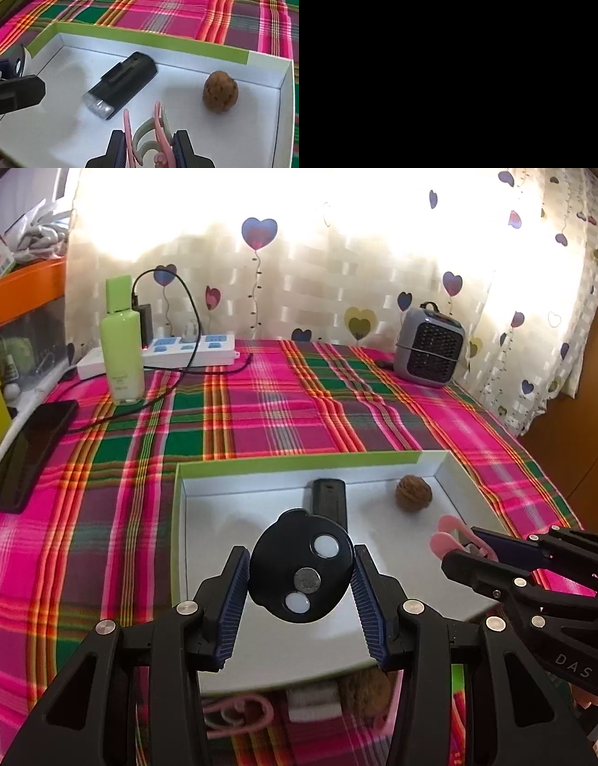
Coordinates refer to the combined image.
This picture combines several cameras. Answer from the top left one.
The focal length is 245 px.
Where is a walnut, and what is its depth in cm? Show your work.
Pixel: (220, 93)
Endpoints: (213, 113), (226, 73)
Apparent span = √((226 − 213)² + (113 − 73)²) = 42 px
Physical span ≈ 3.2 cm
Depth = focal length × physical span ÷ apparent span = 245 × 3.2 ÷ 42 = 18.7 cm
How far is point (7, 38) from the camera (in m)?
0.315
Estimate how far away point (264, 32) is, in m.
0.250
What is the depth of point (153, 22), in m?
0.283
